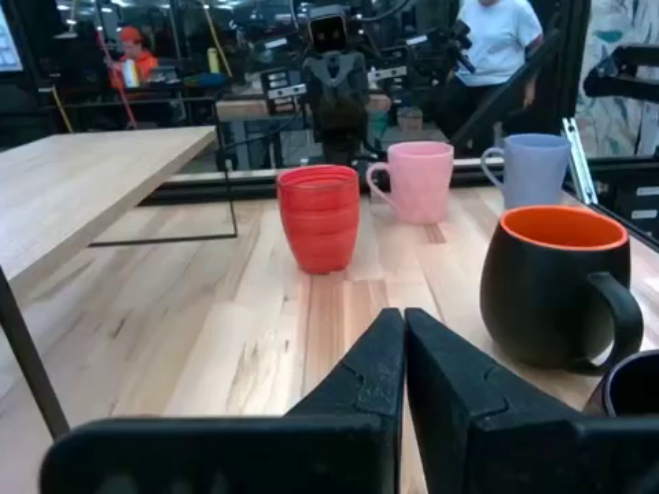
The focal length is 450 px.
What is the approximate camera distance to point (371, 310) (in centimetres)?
42.0

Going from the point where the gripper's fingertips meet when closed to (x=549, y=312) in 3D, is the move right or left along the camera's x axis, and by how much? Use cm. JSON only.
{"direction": "right", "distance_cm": 13.0}

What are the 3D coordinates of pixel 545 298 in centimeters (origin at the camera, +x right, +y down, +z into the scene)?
(14.4, 3.4, 28.5)

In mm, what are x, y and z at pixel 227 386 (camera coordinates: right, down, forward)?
(-77, 106, 342)

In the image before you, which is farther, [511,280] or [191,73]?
[191,73]

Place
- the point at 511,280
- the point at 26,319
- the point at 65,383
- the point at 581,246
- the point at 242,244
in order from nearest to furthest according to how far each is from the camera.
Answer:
the point at 511,280
the point at 581,246
the point at 65,383
the point at 26,319
the point at 242,244

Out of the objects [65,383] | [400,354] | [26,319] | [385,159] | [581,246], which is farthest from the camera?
[385,159]

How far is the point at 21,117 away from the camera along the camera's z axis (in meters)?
3.863

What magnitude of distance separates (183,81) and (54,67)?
98.6cm

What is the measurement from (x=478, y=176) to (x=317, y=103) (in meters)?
0.327

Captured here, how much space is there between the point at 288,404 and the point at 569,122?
0.630 m

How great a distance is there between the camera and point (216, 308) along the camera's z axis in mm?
446

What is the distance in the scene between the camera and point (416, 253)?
52.3 centimetres

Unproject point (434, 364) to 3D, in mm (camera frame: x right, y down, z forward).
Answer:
(18, 20, 74)

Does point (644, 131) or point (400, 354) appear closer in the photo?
point (400, 354)

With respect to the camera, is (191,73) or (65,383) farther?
(191,73)

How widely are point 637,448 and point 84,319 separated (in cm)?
49.2

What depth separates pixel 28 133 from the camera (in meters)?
3.914

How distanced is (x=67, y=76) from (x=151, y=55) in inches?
25.83

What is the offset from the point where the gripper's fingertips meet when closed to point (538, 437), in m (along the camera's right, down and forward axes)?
(0.002, -0.002, -0.068)

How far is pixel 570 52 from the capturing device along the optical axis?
0.645 meters

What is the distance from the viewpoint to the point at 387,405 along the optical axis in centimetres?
6.0

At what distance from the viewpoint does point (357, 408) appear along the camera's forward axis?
2.35 inches

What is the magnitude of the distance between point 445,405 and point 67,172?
0.393 metres

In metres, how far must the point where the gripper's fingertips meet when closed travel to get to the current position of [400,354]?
0.031

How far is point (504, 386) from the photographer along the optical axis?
0.065 meters

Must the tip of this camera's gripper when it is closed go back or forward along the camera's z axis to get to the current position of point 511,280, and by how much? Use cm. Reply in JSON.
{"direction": "forward", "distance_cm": 19.1}
